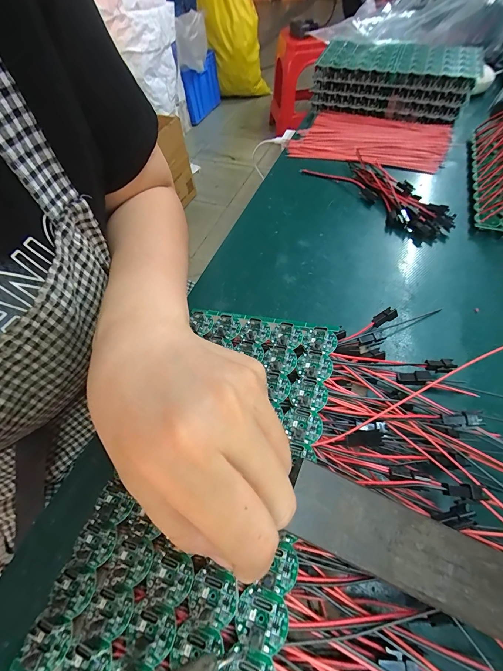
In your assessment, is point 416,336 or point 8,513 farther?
point 8,513

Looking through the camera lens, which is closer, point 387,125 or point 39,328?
point 39,328

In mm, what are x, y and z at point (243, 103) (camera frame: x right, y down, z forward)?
(-58, -1610, 2022)

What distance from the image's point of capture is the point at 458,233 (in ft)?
0.946

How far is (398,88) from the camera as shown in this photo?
1.236 feet

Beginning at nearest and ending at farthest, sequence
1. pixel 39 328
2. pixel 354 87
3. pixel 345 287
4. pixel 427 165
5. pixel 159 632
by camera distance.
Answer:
pixel 159 632 → pixel 39 328 → pixel 345 287 → pixel 427 165 → pixel 354 87

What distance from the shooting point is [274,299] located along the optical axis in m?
0.253

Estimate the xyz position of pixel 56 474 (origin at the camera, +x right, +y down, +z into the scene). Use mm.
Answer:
(-186, 132, 278)

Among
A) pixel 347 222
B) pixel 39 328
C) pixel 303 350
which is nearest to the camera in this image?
pixel 39 328

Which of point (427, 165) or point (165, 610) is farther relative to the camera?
point (427, 165)

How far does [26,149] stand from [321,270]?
0.218 meters

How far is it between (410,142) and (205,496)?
1.524 ft

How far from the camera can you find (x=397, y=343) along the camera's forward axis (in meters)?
0.225

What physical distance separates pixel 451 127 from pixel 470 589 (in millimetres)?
503

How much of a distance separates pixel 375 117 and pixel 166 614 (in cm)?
54.2

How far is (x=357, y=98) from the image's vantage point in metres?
0.400

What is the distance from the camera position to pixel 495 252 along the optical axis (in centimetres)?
27.4

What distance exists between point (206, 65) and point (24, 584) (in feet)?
8.230

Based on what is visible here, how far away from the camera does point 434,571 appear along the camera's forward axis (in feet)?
0.388

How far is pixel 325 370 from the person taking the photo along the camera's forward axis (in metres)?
0.178

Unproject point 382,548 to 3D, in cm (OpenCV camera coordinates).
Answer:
(5.4, 8.8, 12.1)

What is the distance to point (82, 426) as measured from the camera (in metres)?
0.281

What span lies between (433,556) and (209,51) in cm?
256.7
